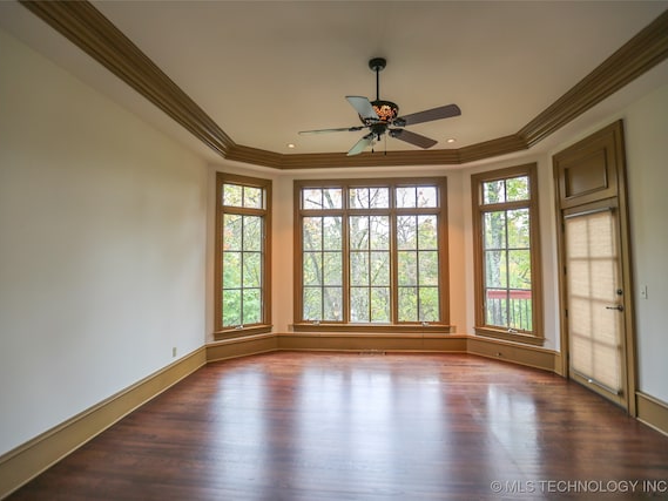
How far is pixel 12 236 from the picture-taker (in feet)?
7.04

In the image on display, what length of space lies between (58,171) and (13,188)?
380 mm

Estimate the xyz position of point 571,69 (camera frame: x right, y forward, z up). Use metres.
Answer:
(2.02, 2.96, 1.54)

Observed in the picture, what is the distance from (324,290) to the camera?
18.1ft

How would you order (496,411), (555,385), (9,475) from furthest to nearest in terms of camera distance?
1. (555,385)
2. (496,411)
3. (9,475)

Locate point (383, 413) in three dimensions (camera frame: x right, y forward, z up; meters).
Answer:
(0.45, 3.19, -1.51)

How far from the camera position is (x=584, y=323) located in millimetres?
3898

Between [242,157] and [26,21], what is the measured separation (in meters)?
2.87

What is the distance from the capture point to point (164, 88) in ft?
10.1

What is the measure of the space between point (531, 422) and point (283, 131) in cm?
400

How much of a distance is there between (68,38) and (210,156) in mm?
2446

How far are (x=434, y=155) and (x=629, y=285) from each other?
9.31 feet

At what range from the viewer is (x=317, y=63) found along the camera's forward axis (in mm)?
2840

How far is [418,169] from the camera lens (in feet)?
17.4

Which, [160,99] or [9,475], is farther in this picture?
[160,99]

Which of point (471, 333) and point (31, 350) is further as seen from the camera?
point (471, 333)

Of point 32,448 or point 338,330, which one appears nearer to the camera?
point 32,448

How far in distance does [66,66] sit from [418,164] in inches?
163

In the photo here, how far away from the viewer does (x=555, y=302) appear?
14.4 ft

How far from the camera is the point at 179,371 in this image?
407 cm

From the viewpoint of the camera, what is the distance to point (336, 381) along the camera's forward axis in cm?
402

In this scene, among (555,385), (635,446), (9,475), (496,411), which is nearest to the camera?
(9,475)

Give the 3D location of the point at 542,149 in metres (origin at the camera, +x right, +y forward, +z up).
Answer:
(2.66, 4.43, 1.29)
